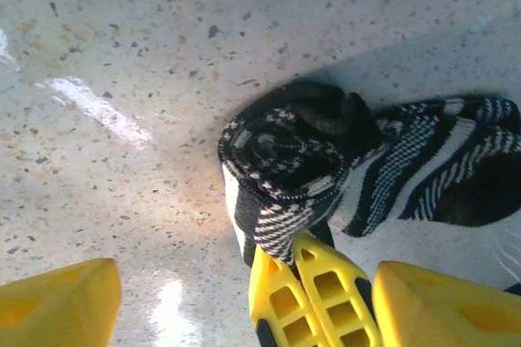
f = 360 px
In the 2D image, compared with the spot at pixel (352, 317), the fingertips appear higher.
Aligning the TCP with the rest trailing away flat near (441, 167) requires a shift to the right.
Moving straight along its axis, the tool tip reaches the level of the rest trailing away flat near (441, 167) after 10.4 cm.
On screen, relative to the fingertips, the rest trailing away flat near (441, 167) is higher.
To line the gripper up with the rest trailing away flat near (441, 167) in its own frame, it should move 10.8 cm right and 2.5 cm down.
